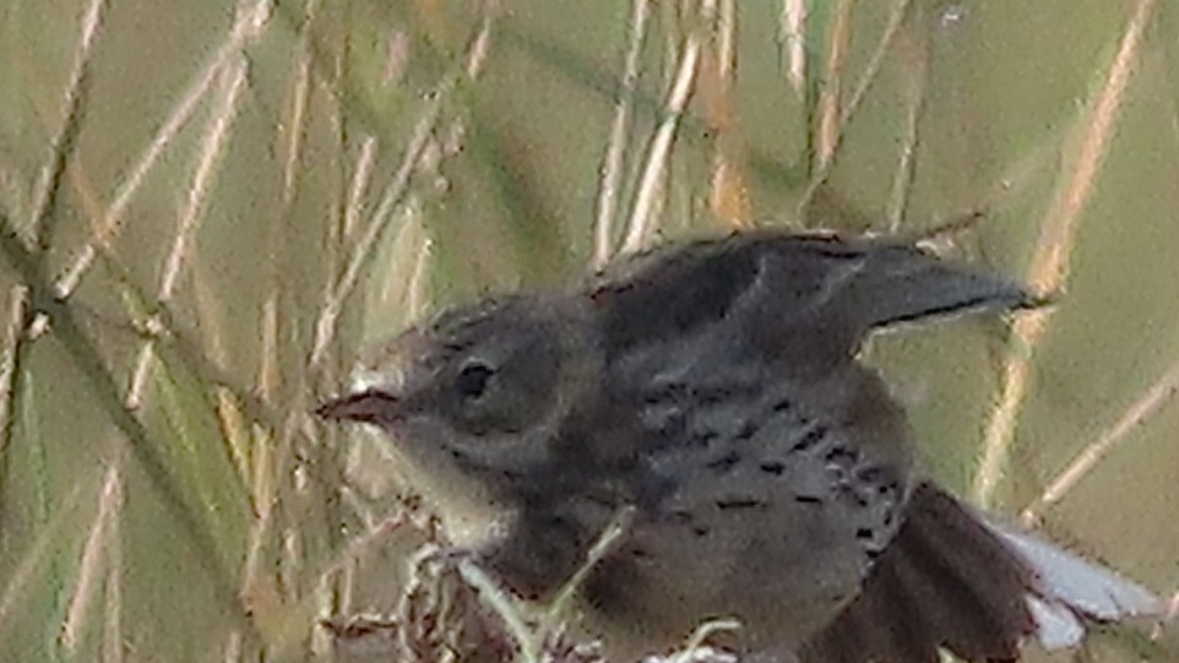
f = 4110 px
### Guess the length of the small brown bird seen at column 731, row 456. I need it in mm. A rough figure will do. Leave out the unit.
130

